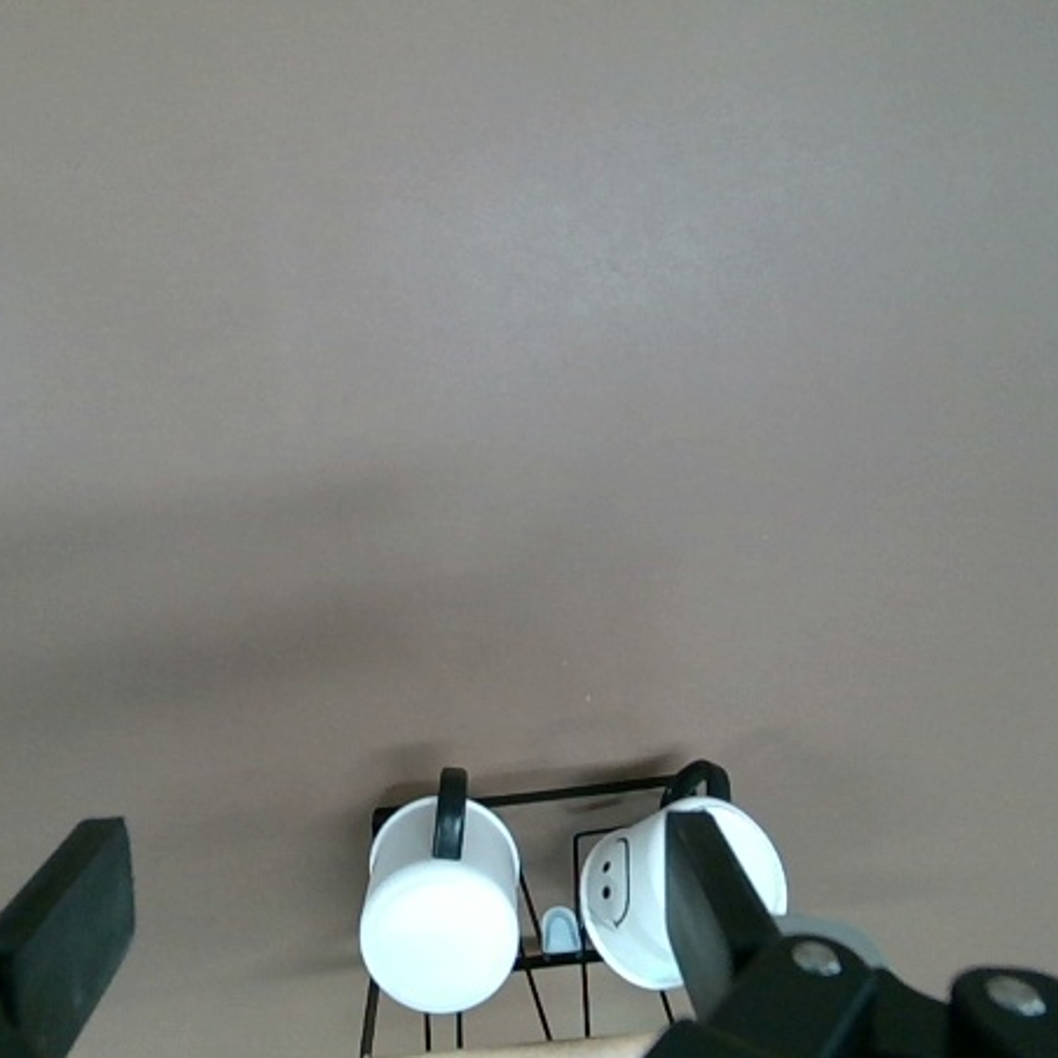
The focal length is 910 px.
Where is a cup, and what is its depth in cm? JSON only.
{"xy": [441, 935], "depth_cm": 48.7}
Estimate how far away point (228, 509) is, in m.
0.602
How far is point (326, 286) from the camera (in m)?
0.578
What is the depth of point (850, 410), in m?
0.593
